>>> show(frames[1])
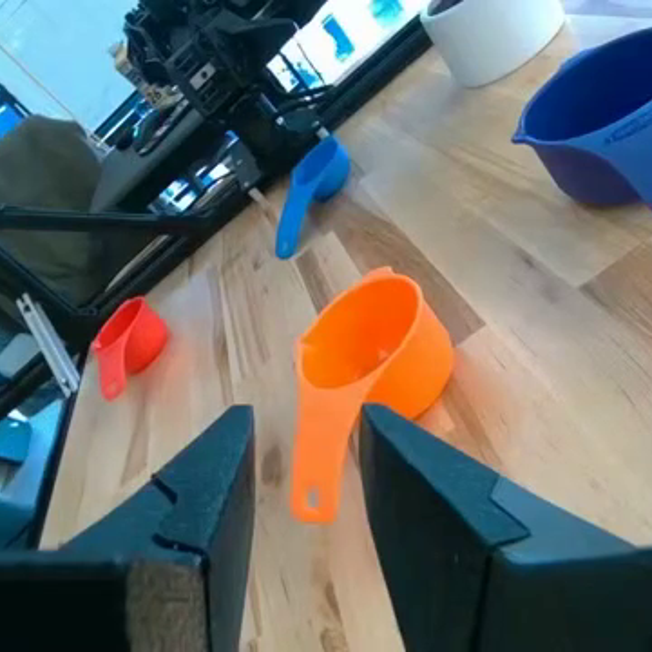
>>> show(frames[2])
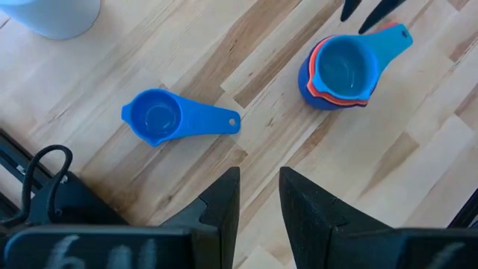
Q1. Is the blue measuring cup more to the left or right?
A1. Right

